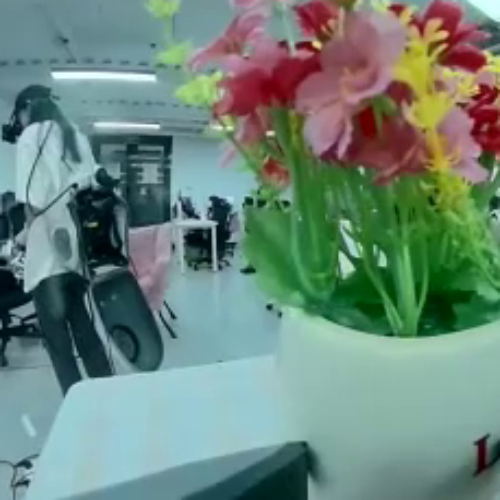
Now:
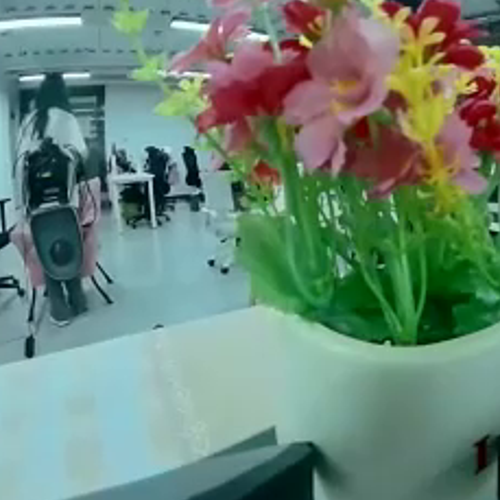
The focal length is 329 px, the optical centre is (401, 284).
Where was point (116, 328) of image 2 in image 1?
[180, 361]
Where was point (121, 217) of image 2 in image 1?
[184, 259]
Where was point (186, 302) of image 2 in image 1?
[246, 342]
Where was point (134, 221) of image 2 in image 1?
[196, 263]
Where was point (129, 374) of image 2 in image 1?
[254, 386]
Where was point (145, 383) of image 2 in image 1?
[268, 393]
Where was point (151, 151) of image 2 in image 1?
[215, 200]
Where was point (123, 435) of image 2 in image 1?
[259, 426]
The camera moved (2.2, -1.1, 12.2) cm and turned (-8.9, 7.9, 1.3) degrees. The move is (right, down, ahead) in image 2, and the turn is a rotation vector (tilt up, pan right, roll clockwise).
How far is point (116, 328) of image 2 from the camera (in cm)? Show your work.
In image 1: (180, 361)
Lens distortion: too large to triangulate
Depth by eye ≈ 165.8 cm
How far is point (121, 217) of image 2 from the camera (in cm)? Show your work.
In image 1: (184, 259)
Lens distortion: too large to triangulate
Depth by eye ≈ 403.5 cm
